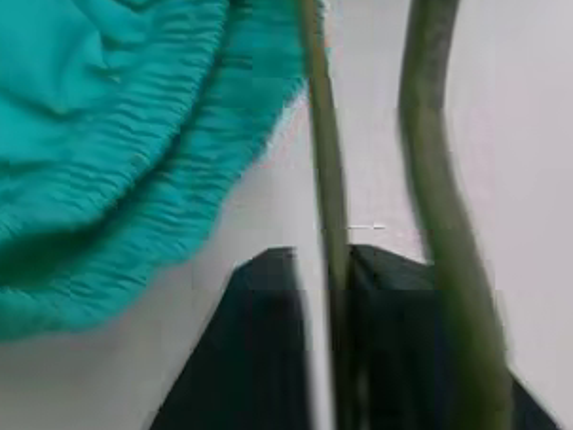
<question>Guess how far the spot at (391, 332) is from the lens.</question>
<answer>7.2 cm</answer>
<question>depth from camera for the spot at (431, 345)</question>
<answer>7.0 cm</answer>
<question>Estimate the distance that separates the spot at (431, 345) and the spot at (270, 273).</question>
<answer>2.2 cm</answer>
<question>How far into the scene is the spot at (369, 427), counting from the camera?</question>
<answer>7.3 cm</answer>
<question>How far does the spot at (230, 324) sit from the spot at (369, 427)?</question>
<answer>1.7 cm</answer>
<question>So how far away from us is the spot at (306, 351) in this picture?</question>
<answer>7.5 cm</answer>
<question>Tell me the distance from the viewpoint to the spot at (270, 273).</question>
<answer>8.5 cm</answer>
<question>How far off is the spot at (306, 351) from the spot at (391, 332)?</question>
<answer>0.9 cm</answer>
